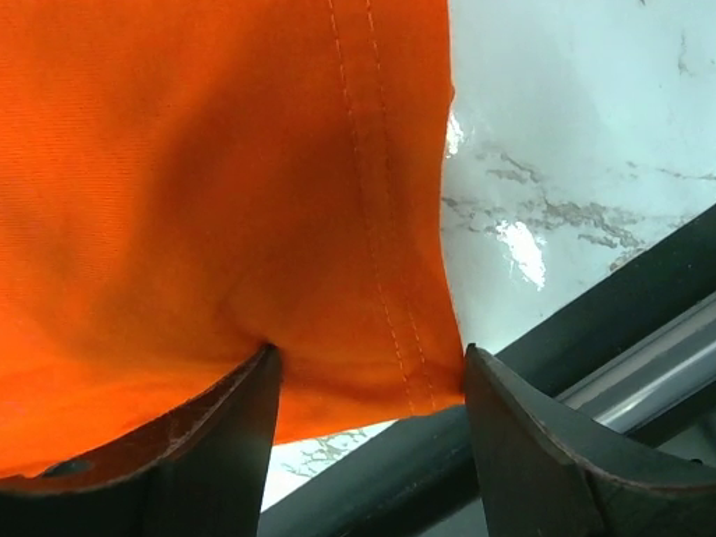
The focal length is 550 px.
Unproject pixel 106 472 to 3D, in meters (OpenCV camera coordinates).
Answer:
(-0.032, 0.026, 0.070)

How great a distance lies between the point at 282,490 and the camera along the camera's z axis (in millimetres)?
168

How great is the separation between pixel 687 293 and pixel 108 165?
158 millimetres

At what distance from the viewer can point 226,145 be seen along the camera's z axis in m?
0.123

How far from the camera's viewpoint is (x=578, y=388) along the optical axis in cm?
16.6

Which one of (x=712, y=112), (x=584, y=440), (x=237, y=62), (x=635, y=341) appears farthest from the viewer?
(x=635, y=341)

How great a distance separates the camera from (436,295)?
14.1 centimetres

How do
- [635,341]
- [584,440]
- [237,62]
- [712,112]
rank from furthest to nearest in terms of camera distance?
[635,341], [712,112], [237,62], [584,440]

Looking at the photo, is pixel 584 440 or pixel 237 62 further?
pixel 237 62

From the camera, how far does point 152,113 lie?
0.118 metres

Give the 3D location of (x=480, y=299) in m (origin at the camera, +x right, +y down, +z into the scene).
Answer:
(0.034, 0.009, 0.150)

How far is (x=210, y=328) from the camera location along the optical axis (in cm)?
13.8

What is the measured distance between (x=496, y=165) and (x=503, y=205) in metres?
0.011

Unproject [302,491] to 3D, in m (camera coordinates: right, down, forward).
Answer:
(-0.017, 0.070, 0.169)

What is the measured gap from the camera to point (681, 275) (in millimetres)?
152

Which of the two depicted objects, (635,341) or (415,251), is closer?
(415,251)

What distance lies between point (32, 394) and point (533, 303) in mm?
138

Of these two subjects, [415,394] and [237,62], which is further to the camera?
[415,394]

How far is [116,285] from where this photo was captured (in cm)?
13.0

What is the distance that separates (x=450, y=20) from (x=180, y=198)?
75mm

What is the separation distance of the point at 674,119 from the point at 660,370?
0.241 ft

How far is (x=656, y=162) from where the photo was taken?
0.140 meters

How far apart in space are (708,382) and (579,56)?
10.5 centimetres
